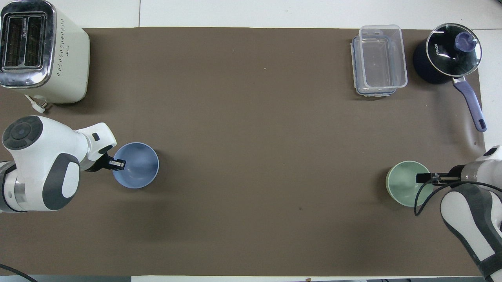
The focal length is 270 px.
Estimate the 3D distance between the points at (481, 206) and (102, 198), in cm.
94.3
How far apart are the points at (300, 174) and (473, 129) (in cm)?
56.3
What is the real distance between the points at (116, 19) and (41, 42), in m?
0.259
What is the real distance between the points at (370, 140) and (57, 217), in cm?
101.4
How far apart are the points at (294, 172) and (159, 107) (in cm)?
48.4
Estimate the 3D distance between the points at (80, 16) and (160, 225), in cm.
75.3
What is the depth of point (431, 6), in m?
0.920
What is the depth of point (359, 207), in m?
0.837
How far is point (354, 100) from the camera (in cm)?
87.8
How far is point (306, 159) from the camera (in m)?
0.853
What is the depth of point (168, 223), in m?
0.834
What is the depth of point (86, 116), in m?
0.875
